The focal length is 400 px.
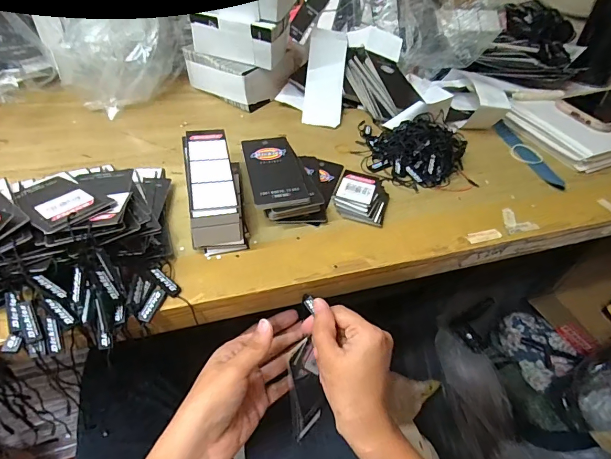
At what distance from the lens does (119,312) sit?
0.285 meters

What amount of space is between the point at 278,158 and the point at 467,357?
0.618m

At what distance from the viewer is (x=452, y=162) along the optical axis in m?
0.439

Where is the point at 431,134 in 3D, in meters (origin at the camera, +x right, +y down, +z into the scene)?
(0.140, -0.106, 0.441)

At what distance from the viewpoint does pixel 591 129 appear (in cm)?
51.8

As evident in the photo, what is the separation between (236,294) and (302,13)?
0.580m

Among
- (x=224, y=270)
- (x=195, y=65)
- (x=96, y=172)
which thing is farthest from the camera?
(x=195, y=65)

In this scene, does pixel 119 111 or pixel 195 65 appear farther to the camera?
pixel 195 65

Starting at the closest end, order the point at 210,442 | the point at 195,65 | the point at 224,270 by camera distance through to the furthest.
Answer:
the point at 210,442, the point at 224,270, the point at 195,65

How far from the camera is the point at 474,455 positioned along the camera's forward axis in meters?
0.767

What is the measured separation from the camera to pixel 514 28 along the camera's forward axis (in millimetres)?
619

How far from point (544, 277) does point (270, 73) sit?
2.391 feet

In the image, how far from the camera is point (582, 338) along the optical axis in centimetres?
81.1

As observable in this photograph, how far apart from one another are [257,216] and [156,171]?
123 millimetres

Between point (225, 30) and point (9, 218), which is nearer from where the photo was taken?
point (9, 218)

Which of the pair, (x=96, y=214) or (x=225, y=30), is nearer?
(x=96, y=214)

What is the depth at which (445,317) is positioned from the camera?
2.807 feet

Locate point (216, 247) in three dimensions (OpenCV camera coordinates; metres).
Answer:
(-0.077, 0.016, 0.344)

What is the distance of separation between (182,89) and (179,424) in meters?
0.430

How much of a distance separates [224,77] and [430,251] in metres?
0.337

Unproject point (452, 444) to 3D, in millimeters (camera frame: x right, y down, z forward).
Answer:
(306, 447, 828)

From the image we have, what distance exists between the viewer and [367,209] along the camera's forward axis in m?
0.384

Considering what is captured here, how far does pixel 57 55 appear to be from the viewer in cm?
41.3
